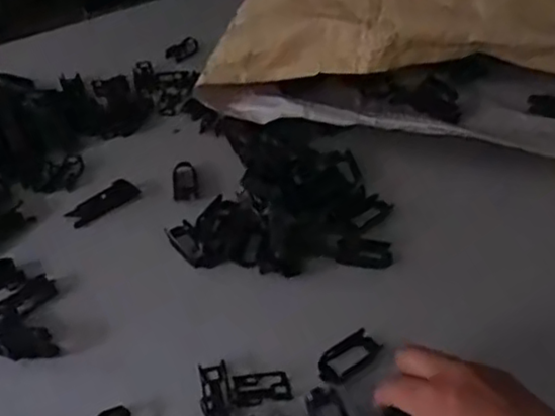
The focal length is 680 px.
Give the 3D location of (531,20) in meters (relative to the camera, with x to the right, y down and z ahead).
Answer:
(0.229, -0.169, 0.613)

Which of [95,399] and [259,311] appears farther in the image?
[259,311]

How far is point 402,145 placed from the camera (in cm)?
65.6

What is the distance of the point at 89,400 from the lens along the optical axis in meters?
0.461

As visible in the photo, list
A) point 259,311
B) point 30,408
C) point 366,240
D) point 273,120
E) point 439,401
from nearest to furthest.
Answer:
point 439,401 → point 30,408 → point 259,311 → point 366,240 → point 273,120

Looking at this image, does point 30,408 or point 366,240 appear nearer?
point 30,408

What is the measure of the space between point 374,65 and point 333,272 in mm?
201

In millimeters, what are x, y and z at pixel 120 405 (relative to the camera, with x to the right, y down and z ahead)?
(-105, 133, 457)

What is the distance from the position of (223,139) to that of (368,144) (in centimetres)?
14.4

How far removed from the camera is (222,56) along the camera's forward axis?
2.219 feet

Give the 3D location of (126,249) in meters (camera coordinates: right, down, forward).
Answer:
(-0.124, 0.035, 0.563)

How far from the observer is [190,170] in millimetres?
636

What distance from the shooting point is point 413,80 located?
0.755m

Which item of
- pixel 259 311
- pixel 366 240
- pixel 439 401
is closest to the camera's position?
pixel 439 401

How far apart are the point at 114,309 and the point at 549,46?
436 millimetres

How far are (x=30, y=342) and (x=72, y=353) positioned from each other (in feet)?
0.099

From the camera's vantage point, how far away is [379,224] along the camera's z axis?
0.593m

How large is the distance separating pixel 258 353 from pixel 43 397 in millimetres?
150

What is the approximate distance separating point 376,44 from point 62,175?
0.314 meters

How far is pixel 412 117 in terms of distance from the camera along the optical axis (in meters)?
0.693

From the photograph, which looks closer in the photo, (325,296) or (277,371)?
(277,371)

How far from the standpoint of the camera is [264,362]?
49.3 cm

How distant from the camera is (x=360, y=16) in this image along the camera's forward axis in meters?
0.632
